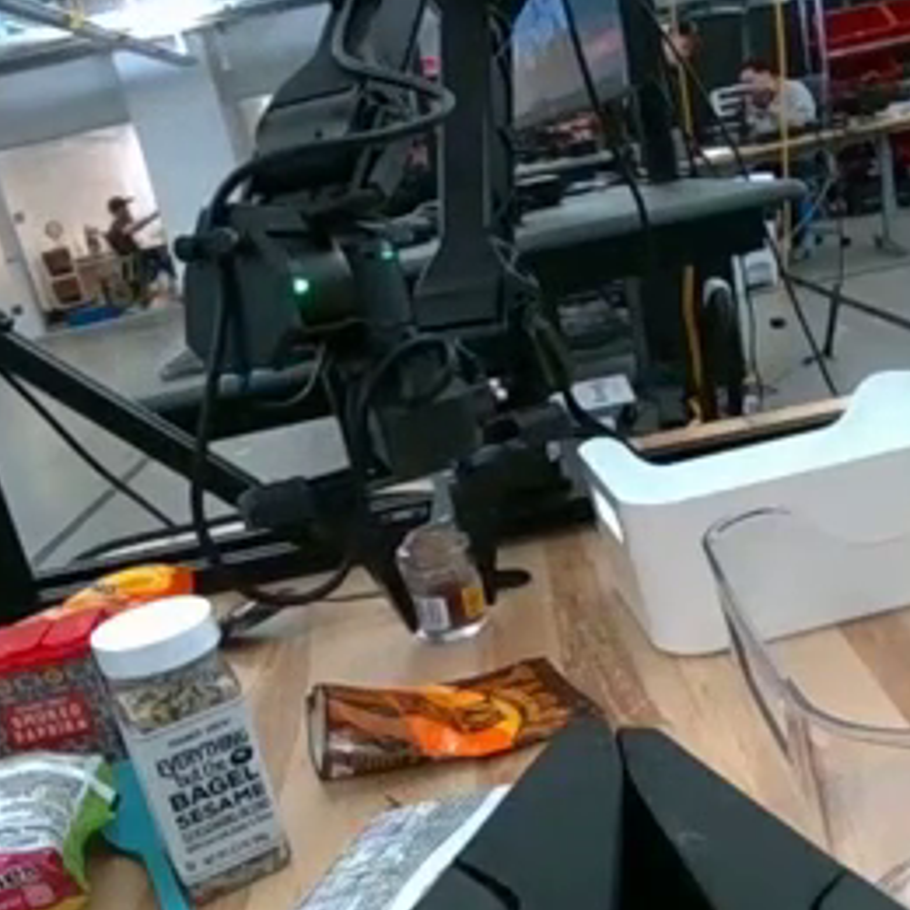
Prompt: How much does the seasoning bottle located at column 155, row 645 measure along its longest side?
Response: 11.3cm

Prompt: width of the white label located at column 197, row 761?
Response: 4.2cm

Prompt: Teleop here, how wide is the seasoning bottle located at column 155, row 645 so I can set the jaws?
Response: 4.4cm

